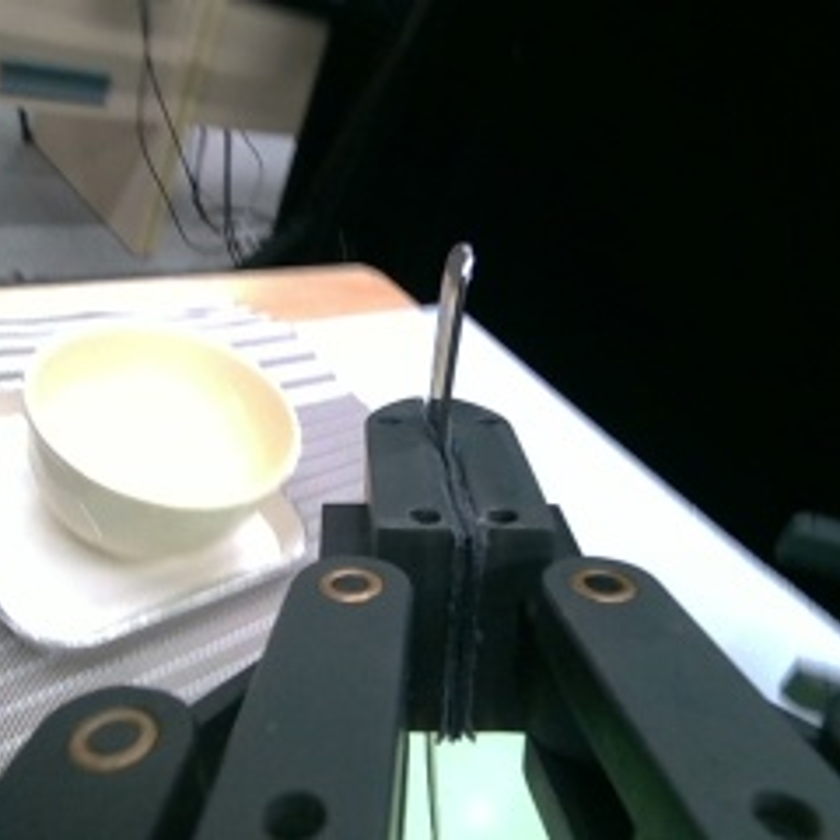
### In normalised coordinates running from -1 at the left edge to +1 at the right edge, is the shallow white square dish at (71, 596)'s horizontal coordinate negative or positive?
Negative

### Want the shallow white square dish at (71, 596) closer to the image centre? Push it from which side, left or right?
Left

